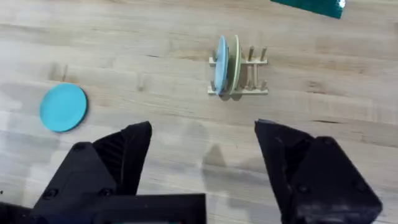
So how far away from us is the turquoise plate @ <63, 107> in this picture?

52.9 centimetres

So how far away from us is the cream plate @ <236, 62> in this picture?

39.1 centimetres

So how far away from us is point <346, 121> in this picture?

45.9 centimetres

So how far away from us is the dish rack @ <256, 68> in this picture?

50.0 centimetres

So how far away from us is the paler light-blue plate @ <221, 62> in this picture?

42.5 centimetres

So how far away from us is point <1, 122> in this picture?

54.5 centimetres

